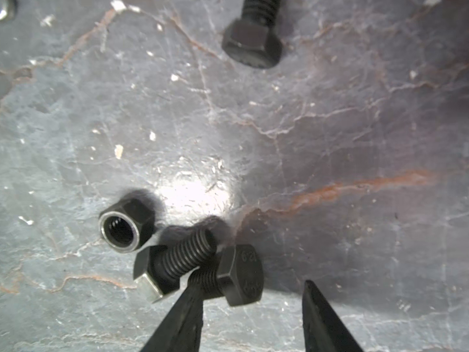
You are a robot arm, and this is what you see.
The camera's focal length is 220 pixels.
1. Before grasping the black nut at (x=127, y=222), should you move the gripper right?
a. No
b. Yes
a
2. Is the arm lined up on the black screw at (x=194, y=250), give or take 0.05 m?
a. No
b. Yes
b
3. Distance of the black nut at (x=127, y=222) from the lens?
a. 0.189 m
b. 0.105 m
b
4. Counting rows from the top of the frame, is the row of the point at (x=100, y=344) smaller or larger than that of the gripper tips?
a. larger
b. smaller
a
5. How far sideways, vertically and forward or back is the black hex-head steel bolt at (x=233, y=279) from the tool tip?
0.007 m to the left, then 0.015 m up, then 0.003 m back.
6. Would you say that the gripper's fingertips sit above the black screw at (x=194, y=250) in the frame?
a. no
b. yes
a
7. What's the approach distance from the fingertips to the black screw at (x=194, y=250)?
0.008 m.
